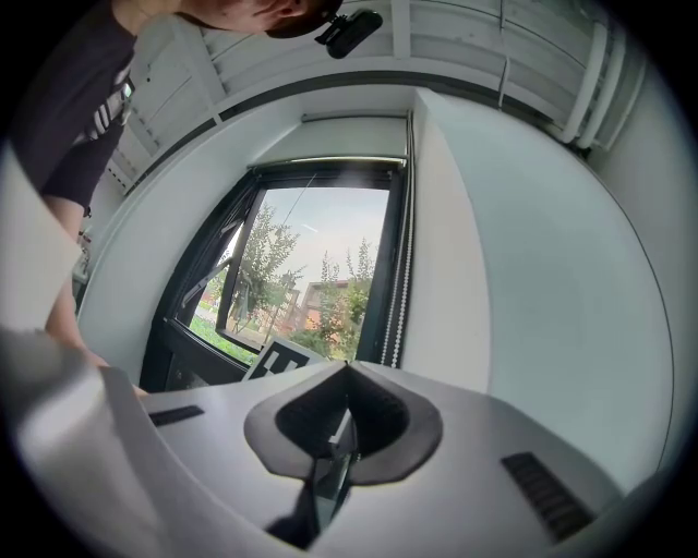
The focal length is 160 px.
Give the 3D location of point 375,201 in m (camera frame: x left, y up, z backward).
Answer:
(-0.097, 0.323, -0.619)

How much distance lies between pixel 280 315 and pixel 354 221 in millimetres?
452

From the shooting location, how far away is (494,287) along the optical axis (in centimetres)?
6.6

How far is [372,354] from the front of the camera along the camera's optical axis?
0.972 feet

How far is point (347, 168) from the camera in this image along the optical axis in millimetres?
571

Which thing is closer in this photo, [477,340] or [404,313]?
[477,340]

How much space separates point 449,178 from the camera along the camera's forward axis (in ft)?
0.448

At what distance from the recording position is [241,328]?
23.24 inches

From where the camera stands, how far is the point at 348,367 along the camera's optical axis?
99mm

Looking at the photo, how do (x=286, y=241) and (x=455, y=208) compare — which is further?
(x=286, y=241)

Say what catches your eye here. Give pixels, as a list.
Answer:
- window pane [316, 274]
- chain [405, 284]

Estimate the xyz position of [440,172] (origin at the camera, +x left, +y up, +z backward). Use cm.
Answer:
(-11.5, 14.1, -17.6)

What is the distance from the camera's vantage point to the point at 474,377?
2.93 inches

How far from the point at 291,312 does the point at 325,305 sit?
0.432 ft

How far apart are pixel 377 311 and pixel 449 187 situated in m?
0.252

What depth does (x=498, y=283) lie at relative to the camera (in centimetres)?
6.6

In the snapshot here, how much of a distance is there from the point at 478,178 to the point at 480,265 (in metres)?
0.085

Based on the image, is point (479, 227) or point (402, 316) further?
point (402, 316)
